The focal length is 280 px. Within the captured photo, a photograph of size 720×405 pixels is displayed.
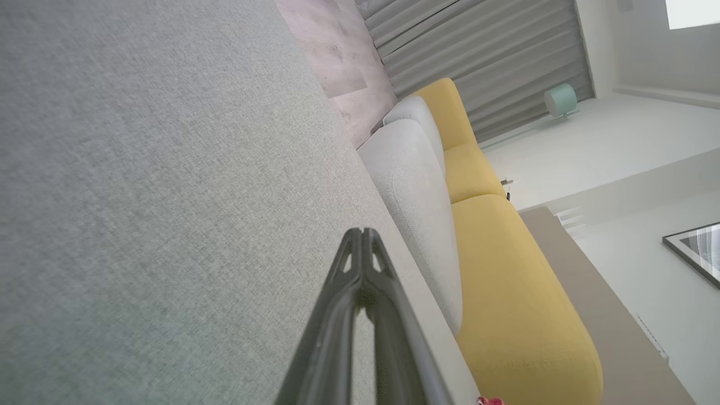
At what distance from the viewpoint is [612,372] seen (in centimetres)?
84.8

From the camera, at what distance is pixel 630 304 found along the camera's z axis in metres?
1.245

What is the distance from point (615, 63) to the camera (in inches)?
109.73

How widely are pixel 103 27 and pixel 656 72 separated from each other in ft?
12.455

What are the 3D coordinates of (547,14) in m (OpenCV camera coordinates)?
(1.972, -2.107, 2.773)

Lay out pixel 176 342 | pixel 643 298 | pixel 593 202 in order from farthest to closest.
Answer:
1. pixel 593 202
2. pixel 643 298
3. pixel 176 342

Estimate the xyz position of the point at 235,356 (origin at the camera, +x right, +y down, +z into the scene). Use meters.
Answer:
(-0.061, 0.070, 0.134)

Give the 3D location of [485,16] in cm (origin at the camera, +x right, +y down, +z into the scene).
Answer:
(135.7, -214.5, 289.2)

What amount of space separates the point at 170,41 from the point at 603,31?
4068 millimetres

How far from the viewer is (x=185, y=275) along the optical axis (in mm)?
126

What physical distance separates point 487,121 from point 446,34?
3.678ft

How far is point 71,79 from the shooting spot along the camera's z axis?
11.0cm

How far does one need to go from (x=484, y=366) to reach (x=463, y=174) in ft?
4.842

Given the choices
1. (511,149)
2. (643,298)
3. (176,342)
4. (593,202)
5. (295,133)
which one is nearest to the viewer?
(176,342)

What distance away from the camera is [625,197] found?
1659mm

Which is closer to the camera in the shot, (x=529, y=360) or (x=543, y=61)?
(x=529, y=360)

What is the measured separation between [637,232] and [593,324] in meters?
0.991

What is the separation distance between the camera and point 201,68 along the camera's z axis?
17.5 centimetres

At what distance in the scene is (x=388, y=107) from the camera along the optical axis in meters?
2.670

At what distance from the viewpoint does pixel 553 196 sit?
5.921 feet

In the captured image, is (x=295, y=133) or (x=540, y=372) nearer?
(x=295, y=133)

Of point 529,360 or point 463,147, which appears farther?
point 463,147

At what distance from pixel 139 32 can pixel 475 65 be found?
3.684 meters
